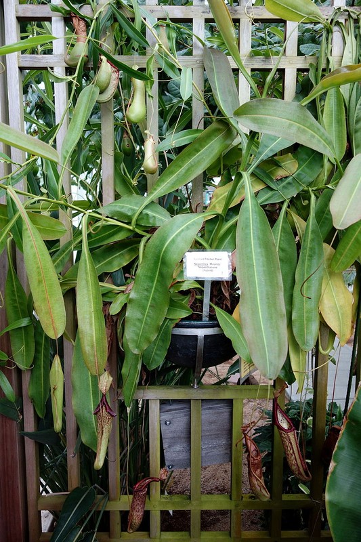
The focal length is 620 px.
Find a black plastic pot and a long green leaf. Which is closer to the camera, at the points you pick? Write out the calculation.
Black plastic pot: pixel (191, 341), depth ≈ 179.0 cm
Long green leaf: pixel (260, 287), depth ≈ 155.1 cm
Depths: 155.1 < 179.0
Closer: long green leaf
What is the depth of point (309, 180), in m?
1.852
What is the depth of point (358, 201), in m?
1.487
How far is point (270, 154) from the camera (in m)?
1.797
